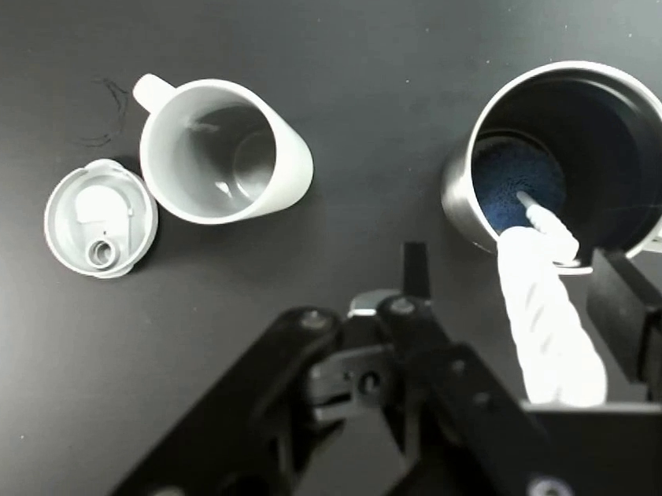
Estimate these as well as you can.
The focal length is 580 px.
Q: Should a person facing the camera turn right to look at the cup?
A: yes
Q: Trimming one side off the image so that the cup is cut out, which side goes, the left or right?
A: left
